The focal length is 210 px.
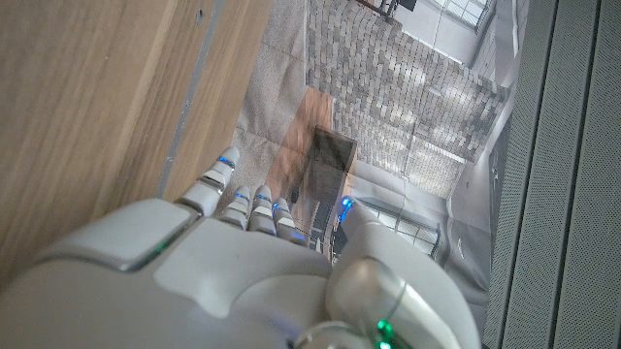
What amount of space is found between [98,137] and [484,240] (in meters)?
0.874

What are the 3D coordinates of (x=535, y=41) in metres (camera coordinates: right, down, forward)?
(1.533, -0.858, 1.442)

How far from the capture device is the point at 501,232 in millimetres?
1352

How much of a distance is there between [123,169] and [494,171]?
2.956 ft

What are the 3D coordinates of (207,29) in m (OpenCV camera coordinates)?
(-0.114, -0.160, 0.248)

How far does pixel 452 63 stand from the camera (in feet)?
2.244

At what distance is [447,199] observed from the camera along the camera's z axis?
64.0 centimetres

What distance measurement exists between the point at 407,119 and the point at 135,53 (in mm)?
641

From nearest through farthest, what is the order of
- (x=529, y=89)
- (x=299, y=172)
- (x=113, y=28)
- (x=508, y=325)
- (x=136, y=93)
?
(x=113, y=28) → (x=136, y=93) → (x=299, y=172) → (x=508, y=325) → (x=529, y=89)

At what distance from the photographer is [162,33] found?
17.9 centimetres

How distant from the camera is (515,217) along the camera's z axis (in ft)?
4.254

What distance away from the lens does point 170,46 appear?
0.192m

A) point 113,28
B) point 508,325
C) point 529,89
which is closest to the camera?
point 113,28

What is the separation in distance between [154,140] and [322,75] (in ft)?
1.569

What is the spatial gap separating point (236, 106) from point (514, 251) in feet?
5.479

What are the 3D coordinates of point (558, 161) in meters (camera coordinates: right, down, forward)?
(1.374, -0.092, 1.173)

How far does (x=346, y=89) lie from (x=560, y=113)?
1.465m

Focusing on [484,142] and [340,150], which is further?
[484,142]

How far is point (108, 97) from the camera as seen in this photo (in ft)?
0.472

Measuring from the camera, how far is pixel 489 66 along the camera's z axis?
0.714 m

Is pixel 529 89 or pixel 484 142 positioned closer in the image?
pixel 484 142

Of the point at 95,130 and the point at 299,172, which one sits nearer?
the point at 95,130

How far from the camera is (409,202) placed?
60.3 cm
